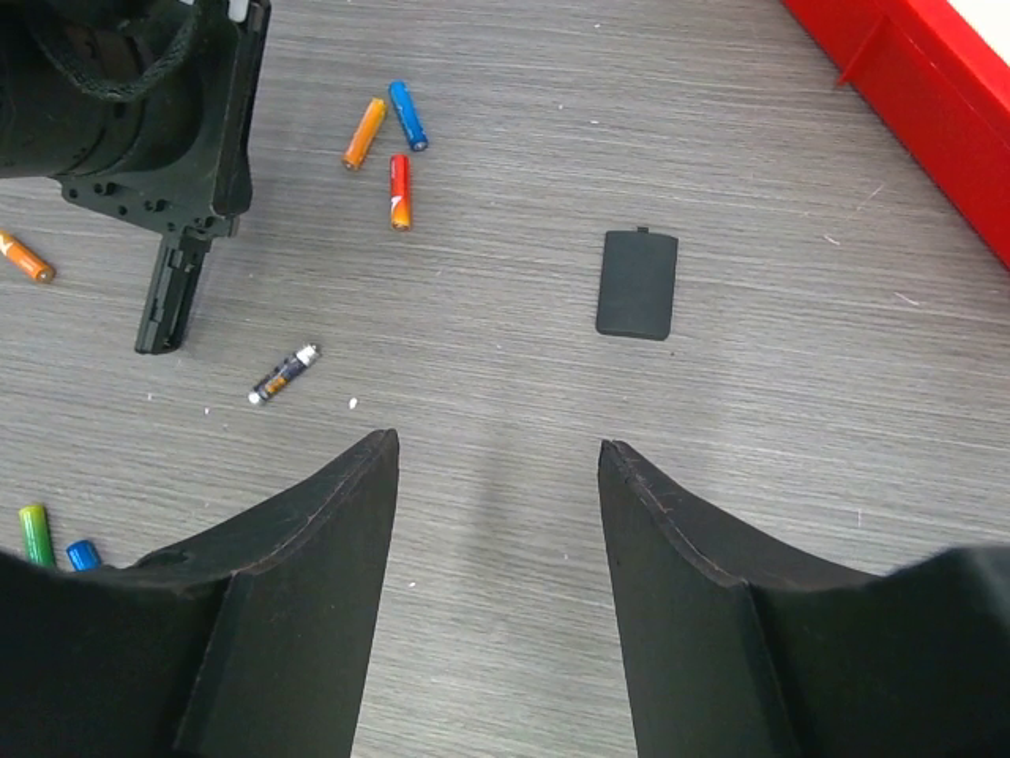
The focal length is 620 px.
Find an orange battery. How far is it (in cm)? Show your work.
Position in the image: (373, 117)
Opposite edges: (348, 168), (382, 100)
Span in pixels = √((382 - 348)² + (168 - 100)²) = 76 px
True span ≈ 4.5 cm
Depth = focal length × true span / span in pixels = 620 × 4.5 / 76 = 36.7 cm
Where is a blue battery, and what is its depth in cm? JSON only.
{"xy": [401, 98], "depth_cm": 35.0}
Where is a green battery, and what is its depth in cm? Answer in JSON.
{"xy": [33, 517], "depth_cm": 31.6}
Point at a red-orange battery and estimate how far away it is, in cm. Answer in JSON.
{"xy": [401, 165], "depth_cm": 34.1}
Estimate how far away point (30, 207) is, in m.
0.364
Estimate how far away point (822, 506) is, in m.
0.295
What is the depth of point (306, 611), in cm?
8.6
